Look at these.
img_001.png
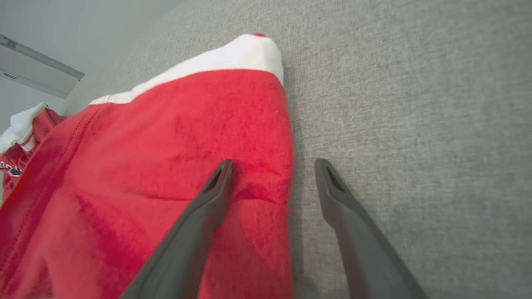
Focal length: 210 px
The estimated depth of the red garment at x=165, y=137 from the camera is 12.0 cm.
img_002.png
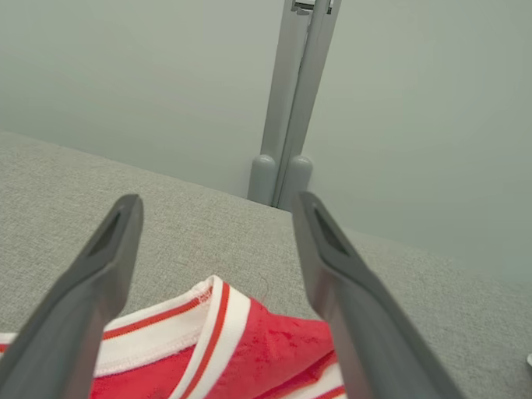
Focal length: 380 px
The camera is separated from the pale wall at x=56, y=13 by 54.2 cm.
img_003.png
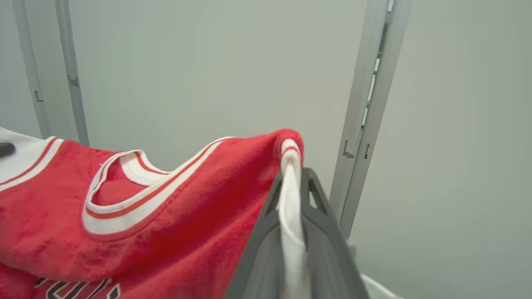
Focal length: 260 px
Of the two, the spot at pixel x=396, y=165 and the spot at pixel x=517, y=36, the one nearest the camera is the spot at pixel x=517, y=36.
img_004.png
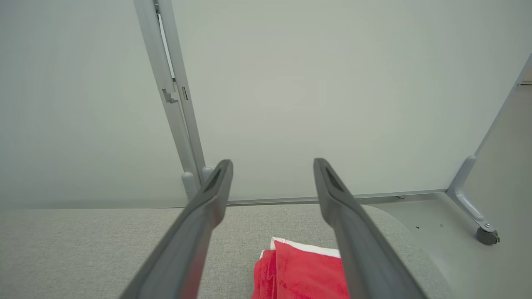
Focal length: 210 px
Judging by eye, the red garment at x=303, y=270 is 21.1 cm from the camera.
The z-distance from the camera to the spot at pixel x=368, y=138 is 62.0 cm.
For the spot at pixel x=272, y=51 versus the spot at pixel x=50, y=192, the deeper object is the spot at pixel x=50, y=192.
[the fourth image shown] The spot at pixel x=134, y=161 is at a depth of 60.8 cm.
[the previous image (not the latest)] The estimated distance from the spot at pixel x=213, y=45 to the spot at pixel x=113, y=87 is 42.6 cm.
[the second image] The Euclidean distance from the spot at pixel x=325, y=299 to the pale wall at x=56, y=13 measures 65.4 cm.
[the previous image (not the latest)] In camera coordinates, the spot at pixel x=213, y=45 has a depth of 62.6 cm.
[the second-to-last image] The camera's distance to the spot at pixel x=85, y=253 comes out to 18.0 cm.
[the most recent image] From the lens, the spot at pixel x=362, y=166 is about 68.1 cm away.
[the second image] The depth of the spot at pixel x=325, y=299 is 8.5 cm.
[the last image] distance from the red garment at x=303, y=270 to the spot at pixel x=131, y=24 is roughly 54.5 cm
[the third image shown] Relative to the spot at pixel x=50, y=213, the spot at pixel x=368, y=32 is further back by 25.7 cm.
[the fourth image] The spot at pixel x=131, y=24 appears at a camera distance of 41.6 cm.
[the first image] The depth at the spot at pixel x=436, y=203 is 7.4 cm.
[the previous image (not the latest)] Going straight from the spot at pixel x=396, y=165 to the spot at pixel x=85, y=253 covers 50.8 cm.
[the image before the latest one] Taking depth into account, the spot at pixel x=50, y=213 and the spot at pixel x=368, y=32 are 51.3 cm apart.
